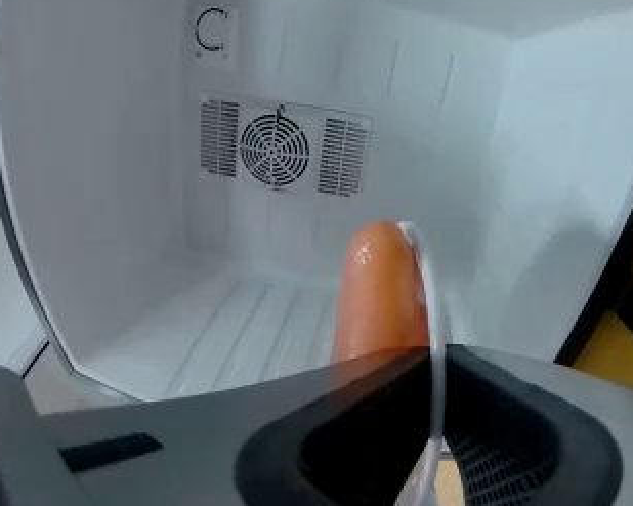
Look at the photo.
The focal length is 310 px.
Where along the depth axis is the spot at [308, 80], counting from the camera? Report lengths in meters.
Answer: 0.314 m.
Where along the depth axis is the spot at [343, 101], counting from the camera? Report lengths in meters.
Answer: 0.317 m.
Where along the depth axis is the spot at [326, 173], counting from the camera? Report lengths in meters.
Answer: 0.364 m.
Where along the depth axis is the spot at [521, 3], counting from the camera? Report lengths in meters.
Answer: 0.139 m.
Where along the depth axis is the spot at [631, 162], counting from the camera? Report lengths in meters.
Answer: 0.094 m.
